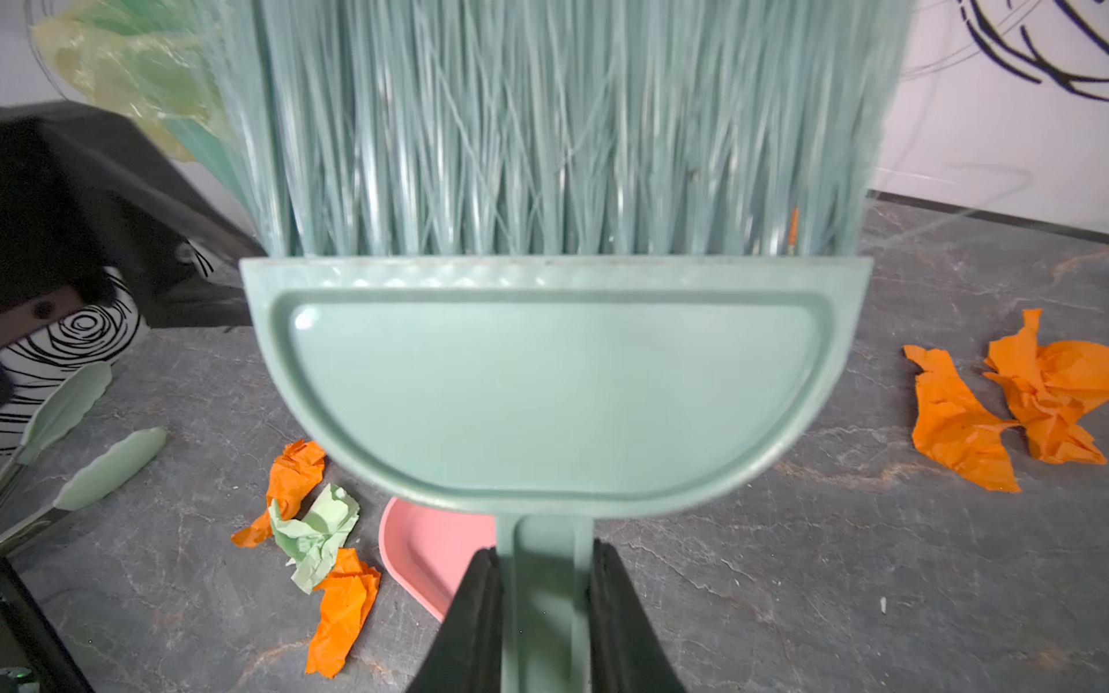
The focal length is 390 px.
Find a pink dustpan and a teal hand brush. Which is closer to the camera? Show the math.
Pink dustpan: pixel (429, 542), depth ≈ 31.7 cm
Teal hand brush: pixel (652, 140), depth ≈ 6.8 cm
Depths: 6.8 < 31.7
Answer: teal hand brush
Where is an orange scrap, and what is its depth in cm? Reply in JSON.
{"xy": [298, 468], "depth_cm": 35.8}
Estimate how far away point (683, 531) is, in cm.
29.4
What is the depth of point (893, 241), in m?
0.397
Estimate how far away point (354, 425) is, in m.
0.083
